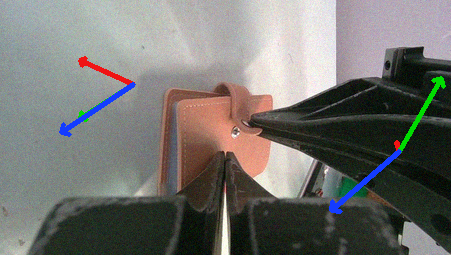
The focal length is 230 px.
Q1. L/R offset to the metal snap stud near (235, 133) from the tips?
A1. Right: 0.008 meters.

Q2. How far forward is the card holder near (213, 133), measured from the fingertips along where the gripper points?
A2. 0.007 meters.

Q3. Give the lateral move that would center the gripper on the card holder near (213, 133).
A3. Left: 0.007 meters.

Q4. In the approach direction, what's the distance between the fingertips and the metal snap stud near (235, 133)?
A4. 0.018 meters.

